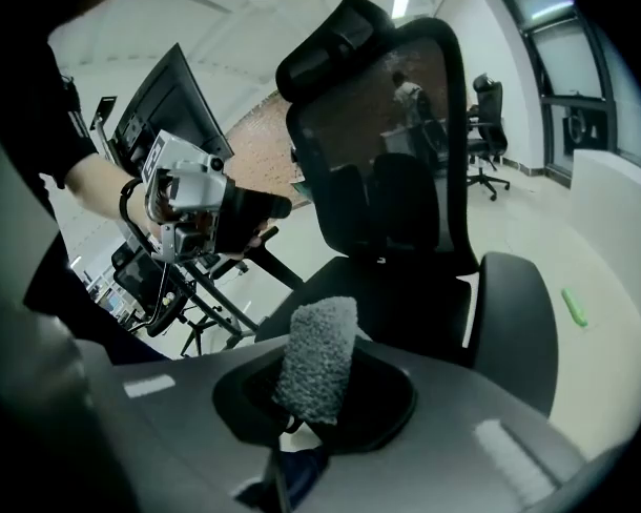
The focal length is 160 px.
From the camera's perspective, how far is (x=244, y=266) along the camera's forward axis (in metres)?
2.244

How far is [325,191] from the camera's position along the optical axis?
49.3cm

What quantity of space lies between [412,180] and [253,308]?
5.291 ft

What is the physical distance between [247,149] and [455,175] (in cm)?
431.8

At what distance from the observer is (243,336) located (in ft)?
3.426

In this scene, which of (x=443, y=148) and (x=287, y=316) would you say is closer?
(x=443, y=148)

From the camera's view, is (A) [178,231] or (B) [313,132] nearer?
(A) [178,231]

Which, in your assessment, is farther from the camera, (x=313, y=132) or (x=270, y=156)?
(x=270, y=156)

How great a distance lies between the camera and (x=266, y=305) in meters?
1.439

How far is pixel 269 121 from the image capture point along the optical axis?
8.893ft

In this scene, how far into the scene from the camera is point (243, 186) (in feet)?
12.726

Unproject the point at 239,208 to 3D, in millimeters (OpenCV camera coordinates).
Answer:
(-101, -60, 181)

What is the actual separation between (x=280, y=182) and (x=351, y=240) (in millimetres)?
3730

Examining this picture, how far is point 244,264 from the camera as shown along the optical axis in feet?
7.396

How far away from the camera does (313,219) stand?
2766mm

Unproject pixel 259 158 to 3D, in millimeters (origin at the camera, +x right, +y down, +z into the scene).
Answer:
(-1471, -2353, 3305)

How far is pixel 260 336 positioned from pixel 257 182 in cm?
417.2
